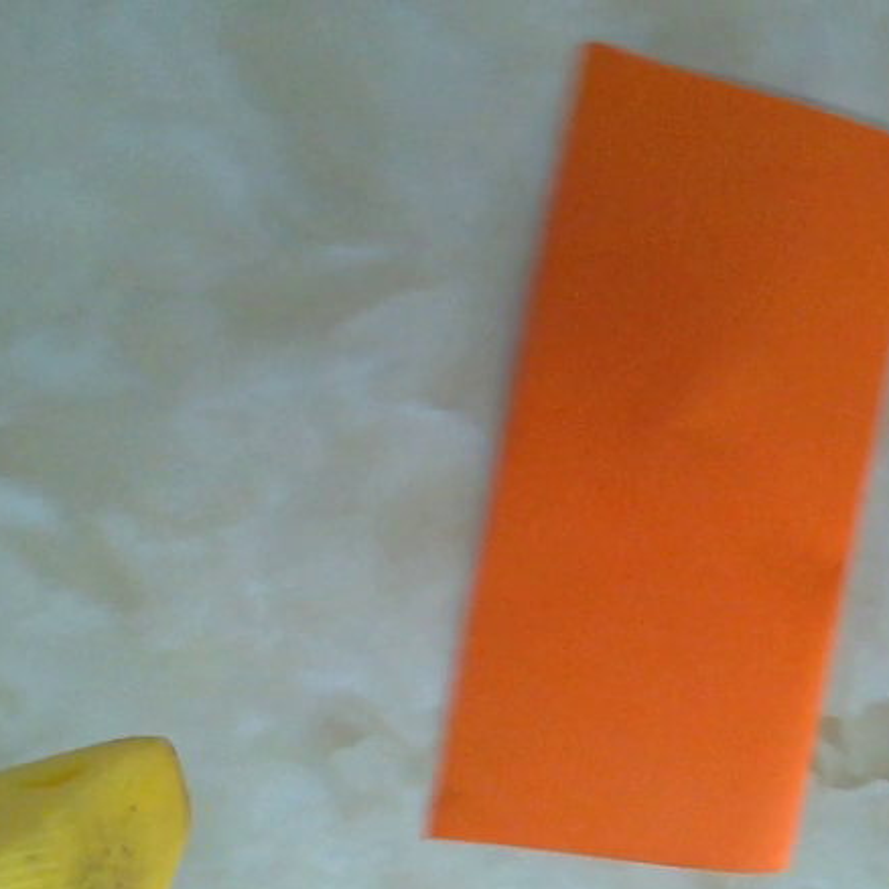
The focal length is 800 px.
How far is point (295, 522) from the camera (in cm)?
17.6
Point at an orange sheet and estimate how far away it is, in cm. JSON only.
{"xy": [713, 313], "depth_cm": 20.6}
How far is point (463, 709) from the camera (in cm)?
18.9
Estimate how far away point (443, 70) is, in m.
0.183
